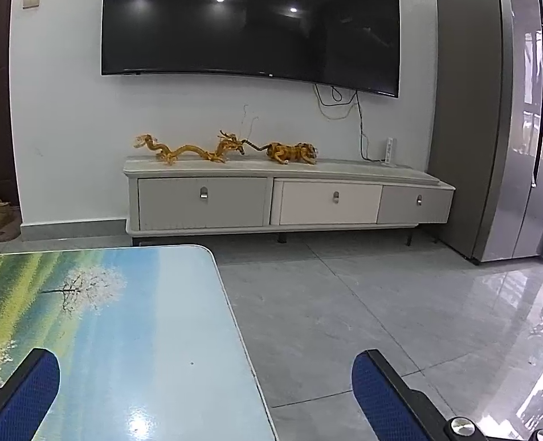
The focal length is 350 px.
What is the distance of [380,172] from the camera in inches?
71.33

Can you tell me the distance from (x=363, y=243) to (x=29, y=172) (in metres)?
1.816

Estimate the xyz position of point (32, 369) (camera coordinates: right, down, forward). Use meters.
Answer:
(-0.067, 0.042, 0.076)

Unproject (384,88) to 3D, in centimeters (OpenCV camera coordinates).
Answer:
(65.5, -74.0, 181.2)

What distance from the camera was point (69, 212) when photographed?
1.560 m

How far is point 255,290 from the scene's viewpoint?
1339 mm

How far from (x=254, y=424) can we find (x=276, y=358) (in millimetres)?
760

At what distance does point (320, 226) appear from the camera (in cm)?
172.1

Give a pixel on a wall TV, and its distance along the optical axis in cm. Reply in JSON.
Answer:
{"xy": [252, 4], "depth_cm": 144.2}

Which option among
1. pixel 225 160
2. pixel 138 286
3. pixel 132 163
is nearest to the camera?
pixel 138 286

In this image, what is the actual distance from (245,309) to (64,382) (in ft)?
3.181

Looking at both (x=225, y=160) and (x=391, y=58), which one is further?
(x=391, y=58)

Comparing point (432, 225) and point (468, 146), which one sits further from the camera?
point (432, 225)

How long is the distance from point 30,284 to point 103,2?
139.2 centimetres

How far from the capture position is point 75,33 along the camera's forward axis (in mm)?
1278

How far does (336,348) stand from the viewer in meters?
1.065

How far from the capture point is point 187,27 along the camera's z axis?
138.7 centimetres

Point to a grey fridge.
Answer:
(502,118)

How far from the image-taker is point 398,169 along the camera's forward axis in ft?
6.465

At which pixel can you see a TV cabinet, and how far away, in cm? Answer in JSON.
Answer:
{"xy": [286, 197], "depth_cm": 160.4}
